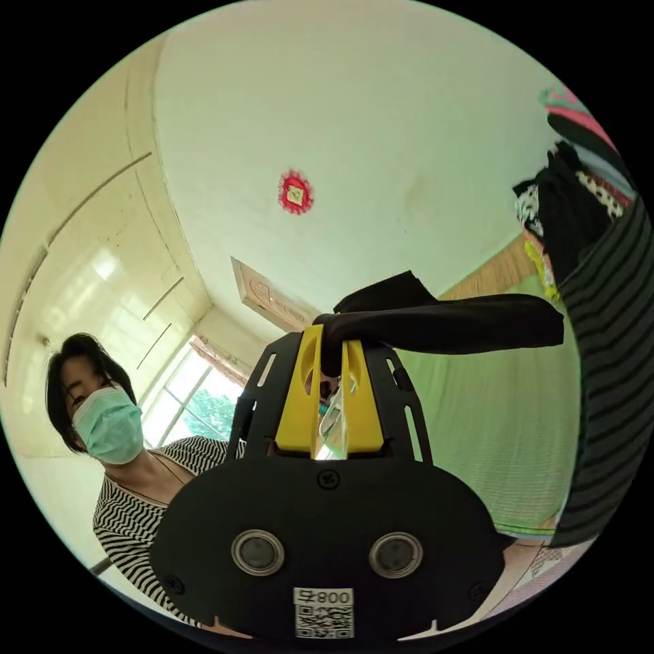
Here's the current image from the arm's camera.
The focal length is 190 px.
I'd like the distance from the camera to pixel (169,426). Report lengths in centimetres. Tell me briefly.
In camera coordinates, pixel (169,426) has a depth of 277 cm.
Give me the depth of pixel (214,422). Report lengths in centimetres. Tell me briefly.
Pixel (214,422) is at a depth of 310 cm.
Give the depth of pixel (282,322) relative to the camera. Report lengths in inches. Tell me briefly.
From the lens, pixel (282,322) is about 107 in away.
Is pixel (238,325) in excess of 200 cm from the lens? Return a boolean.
true
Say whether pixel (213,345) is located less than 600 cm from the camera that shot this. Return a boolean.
true
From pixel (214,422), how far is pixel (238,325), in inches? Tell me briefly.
The segment joining pixel (214,422) and pixel (238,325) has a length of 78 in.
